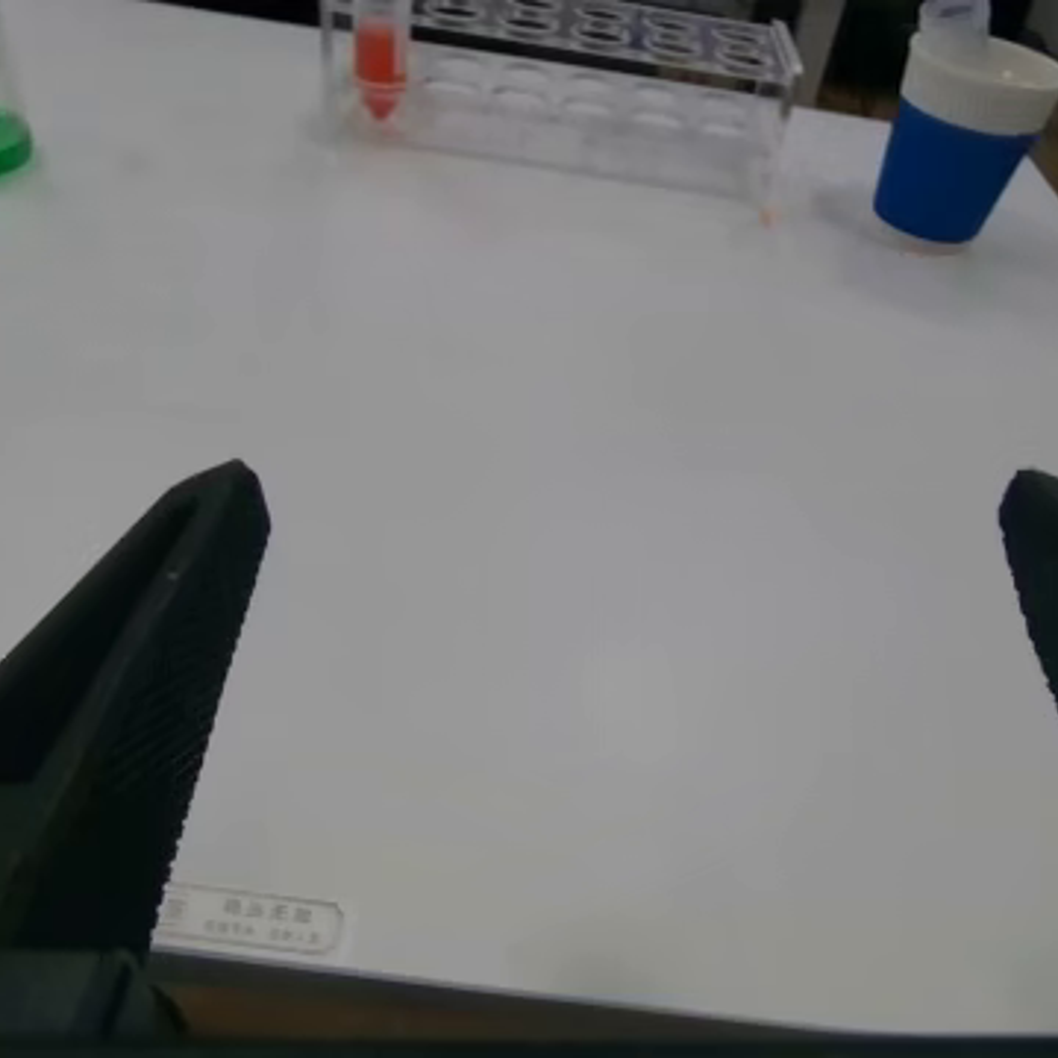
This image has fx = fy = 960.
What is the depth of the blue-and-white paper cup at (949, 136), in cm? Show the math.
True size: about 6.4 cm
Edges: (895, 123), (1023, 155)
Size in the image = sqrt((1023 - 895)^2 + (155 - 123)^2) = 132 px
Distance = focal length * true size / size in the image = 960 * 6.4 / 132 = 46.5 cm
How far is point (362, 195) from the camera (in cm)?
47.3
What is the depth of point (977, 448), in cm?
38.4
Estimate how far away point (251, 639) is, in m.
0.270
